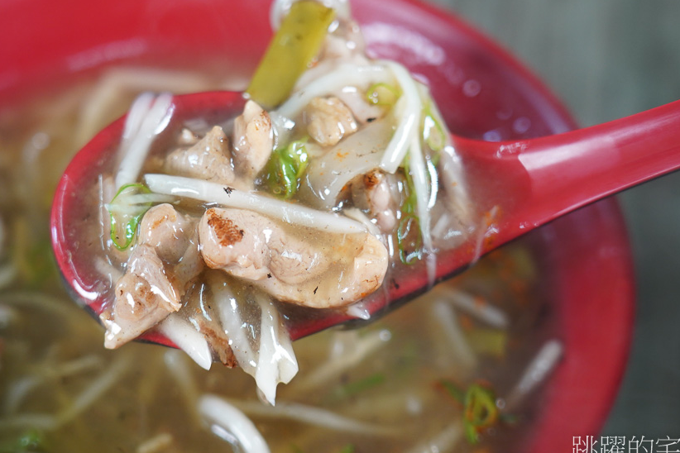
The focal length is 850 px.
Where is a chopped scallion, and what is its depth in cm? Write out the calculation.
Position in the image: (476, 407)
Endpoints: (440, 380), (495, 425)
Apparent span = sqrt((495 - 440)**2 + (425 - 380)**2) = 71 px
Real span ~ 1.4 cm
Distance from the camera = focal length * real span / apparent span = 850 * 1.4 / 71 = 16.8 cm
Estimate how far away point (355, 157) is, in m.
0.140
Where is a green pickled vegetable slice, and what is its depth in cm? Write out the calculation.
Position in the image: (289, 52)
Endpoints: (259, 103), (320, 3)
Apparent span = sqrt((320 - 259)**2 + (103 - 3)**2) = 117 px
Real span ~ 2.1 cm
Distance from the camera = focal length * real span / apparent span = 850 * 2.1 / 117 = 15.3 cm
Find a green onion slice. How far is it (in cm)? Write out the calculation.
Position in the image: (128, 212)
Endpoints: (116, 247), (139, 183)
Apparent span = sqrt((139 - 116)**2 + (247 - 183)**2) = 68 px
Real span ~ 1.1 cm
Distance from the camera = focal length * real span / apparent span = 850 * 1.1 / 68 = 13.8 cm
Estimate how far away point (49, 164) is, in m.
0.191
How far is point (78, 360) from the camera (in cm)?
17.1
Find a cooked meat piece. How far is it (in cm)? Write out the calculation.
Position in the image: (293, 259)
Endpoints: (198, 236), (381, 279)
Apparent span = sqrt((381 - 198)**2 + (279 - 236)**2) = 188 px
Real span ~ 2.9 cm
Distance from the camera = focal length * real span / apparent span = 850 * 2.9 / 188 = 13.1 cm
